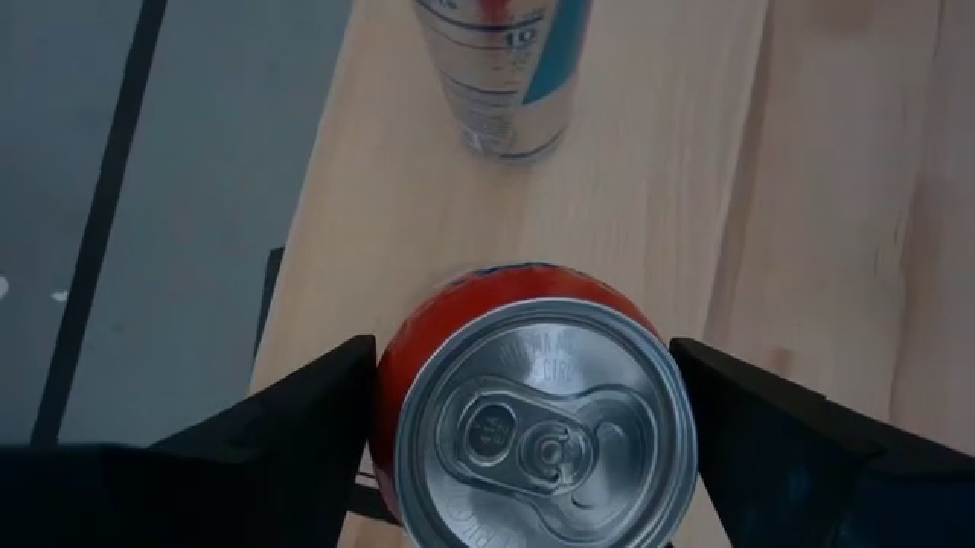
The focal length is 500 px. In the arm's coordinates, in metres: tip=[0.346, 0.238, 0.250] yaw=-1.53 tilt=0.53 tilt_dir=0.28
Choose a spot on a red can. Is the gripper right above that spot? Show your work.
Red can: pixel (532, 442)
Going straight down, the gripper lands at: (536, 365)
Offset right in the picture ≈ 0.000 m
Offset up in the picture ≈ -0.013 m
Picture right, in the arm's axes = (cos(yaw), sin(yaw)) = (cos(-1.53), sin(-1.53)) = (0.041, -0.999)
Picture up, in the arm's axes = (-sin(yaw), cos(yaw)) = (0.999, 0.041)
Move = offset right * picture right + offset up * picture up = 0.000 * (0.041, -0.999) + (-0.013) * (0.999, 0.041) = (-0.013, -0.001) m
New position = tip + move = (0.346, 0.238) + (-0.013, -0.001) = (0.333, 0.237) m
Length of the move = sqrt((-0.013)^2 + (-0.001)^2) = 0.013 m
Lined up (within 0.02 m)? 0.013 < 0.02, so yes
